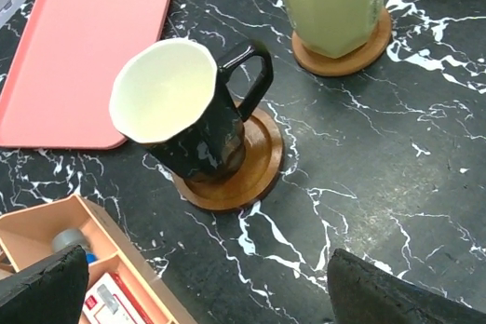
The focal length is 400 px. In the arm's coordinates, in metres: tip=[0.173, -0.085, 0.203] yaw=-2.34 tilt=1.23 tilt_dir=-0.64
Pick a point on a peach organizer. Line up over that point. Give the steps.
Peach organizer: pixel (12, 247)
Going straight down, the gripper lands at: (290, 302)
Offset right in the picture ≈ -0.219 m
Offset up in the picture ≈ 0.044 m
Picture right, in the arm's axes = (cos(yaw), sin(yaw)) = (cos(-2.34), sin(-2.34)) = (-0.696, -0.718)
Picture up, in the arm's axes = (-sin(yaw), cos(yaw)) = (0.718, -0.696)
Move = offset right * picture right + offset up * picture up = -0.219 * (-0.696, -0.718) + 0.044 * (0.718, -0.696) = (0.184, 0.127) m
Goal = tip + move = (0.173, -0.085) + (0.184, 0.127) = (0.357, 0.042) m
Length of the move = sqrt(0.184^2 + 0.127^2) = 0.224 m
Lined up already (within 0.02 m)? 0.224 >= 0.02, so no
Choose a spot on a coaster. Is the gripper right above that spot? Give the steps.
Coaster: pixel (223, 195)
Going straight down, the gripper lands at: (290, 302)
Offset right in the picture ≈ -0.054 m
Offset up in the picture ≈ 0.094 m
Picture right, in the arm's axes = (cos(yaw), sin(yaw)) = (cos(-2.34), sin(-2.34)) = (-0.696, -0.718)
Picture up, in the arm's axes = (-sin(yaw), cos(yaw)) = (0.718, -0.696)
Move = offset right * picture right + offset up * picture up = -0.054 * (-0.696, -0.718) + 0.094 * (0.718, -0.696) = (0.105, -0.027) m
Goal = tip + move = (0.173, -0.085) + (0.105, -0.027) = (0.278, -0.112) m
Length of the move = sqrt(0.105^2 + (-0.027)^2) = 0.108 m
Lined up (within 0.02 m)? 0.108 >= 0.02, so no
